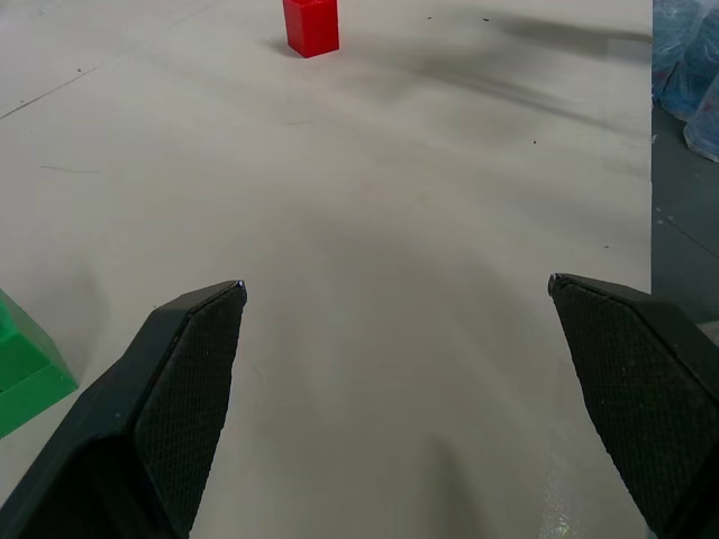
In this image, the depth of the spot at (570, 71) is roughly 12.4 inches.
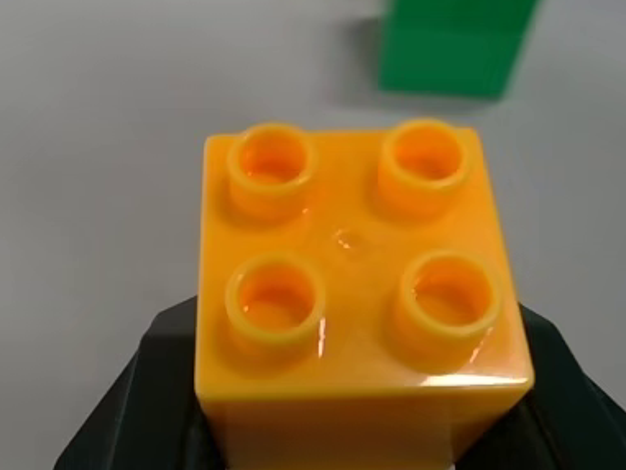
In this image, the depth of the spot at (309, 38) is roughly 6.5 inches.
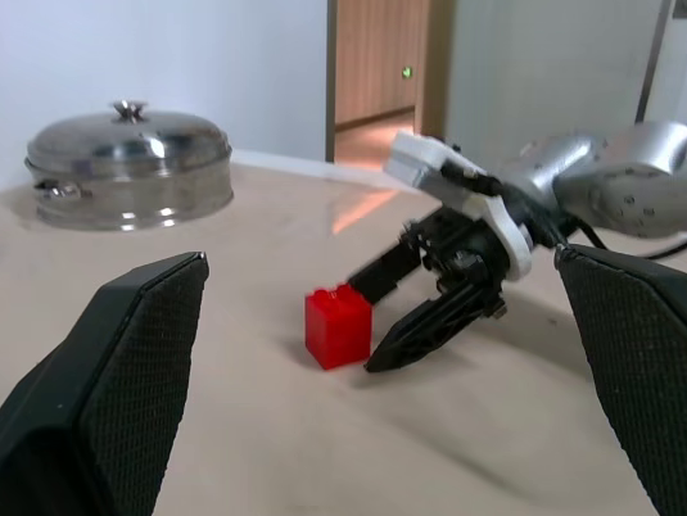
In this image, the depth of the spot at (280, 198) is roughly 25.2 inches.
